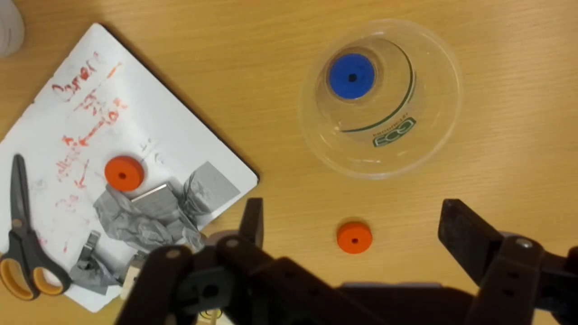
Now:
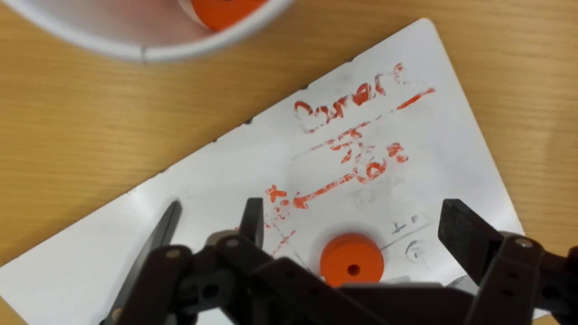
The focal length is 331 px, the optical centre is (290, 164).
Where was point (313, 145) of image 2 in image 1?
[73, 108]
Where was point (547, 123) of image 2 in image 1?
[202, 67]
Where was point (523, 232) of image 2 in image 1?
[215, 136]
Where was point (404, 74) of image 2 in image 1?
[100, 57]
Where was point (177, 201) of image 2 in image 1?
[18, 155]
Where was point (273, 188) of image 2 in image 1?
[64, 136]
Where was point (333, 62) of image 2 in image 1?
[66, 57]
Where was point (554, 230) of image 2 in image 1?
[241, 132]
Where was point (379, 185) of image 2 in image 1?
[120, 124]
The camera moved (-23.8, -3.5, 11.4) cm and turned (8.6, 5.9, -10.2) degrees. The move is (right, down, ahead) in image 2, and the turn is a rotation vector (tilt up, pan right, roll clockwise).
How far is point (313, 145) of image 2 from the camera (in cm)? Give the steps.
Same point in image 1: (73, 108)
Lens distortion: small
Corrected for the turn = (73, 108) rotated by (-8.6, -5.9, 10.2) degrees = (37, 113)
Disparity in x = 37 - 313 = -276 px
Pixels from centre = 37 - 290 = -253 px
Depth = (focal length × move right - pixels from centre × move ahead) / disparity = (331 × (-23.8) - (-253) × 11.4) / (-276) = (-7877.8 - (-2884.2)) / (-276) = -4993.6 / (-276) = 18.1 cm
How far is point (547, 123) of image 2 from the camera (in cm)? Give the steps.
Same point in image 1: (202, 67)
Lens distortion: small
Corrected for the turn = (202, 67) rotated by (-8.6, -5.9, 10.2) degrees = (183, 100)
Disparity in x = 183 - 547 = -364 px
Pixels from centre = 183 - 290 = -107 px
Depth = (focal length × move right - pixels from centre × move ahead) / disparity = (331 × (-23.8) - (-107) × 11.4) / (-364) = (-7877.8 - (-1219.8)) / (-364) = -6658 / (-364) = 18.3 cm
